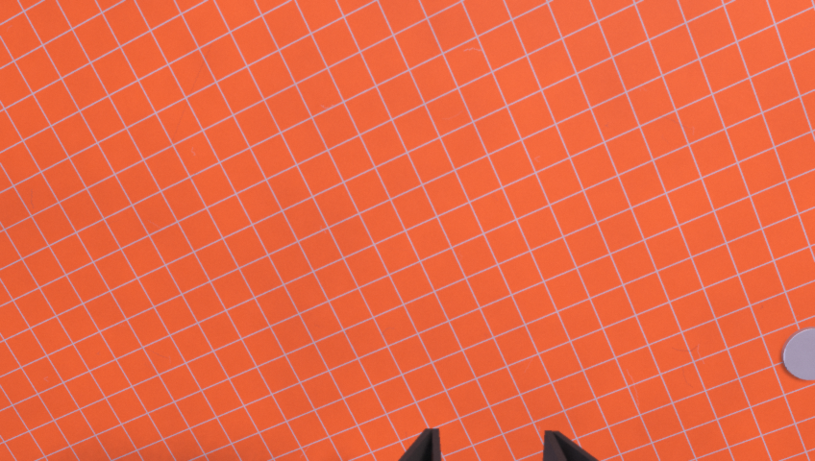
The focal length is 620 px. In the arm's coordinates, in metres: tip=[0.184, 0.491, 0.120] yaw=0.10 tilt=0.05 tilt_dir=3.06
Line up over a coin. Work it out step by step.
Coin: at (801, 353)
Going straight down, the gripper lands at: (476, 322)
Offset right in the picture ≈ 0.116 m
Offset up in the picture ≈ -0.008 m
Picture right, in the arm's axes = (cos(yaw), sin(yaw)) = (cos(0.10), sin(0.10)) = (0.995, 0.100)
Picture up, in the arm's axes = (-sin(yaw), cos(yaw)) = (-0.100, 0.995)
Move = offset right × picture right + offset up × picture up = 0.116 × (0.995, 0.100) + (-0.008) × (-0.100, 0.995) = (0.116, 0.004) m
Target = tip + move = (0.184, 0.491) + (0.116, 0.004) = (0.300, 0.495) m
Distance to move = √(0.116² + 0.004²) = 0.116 m
Already lined up (within 0.02 m)? 0.116 ≥ 0.02, so no
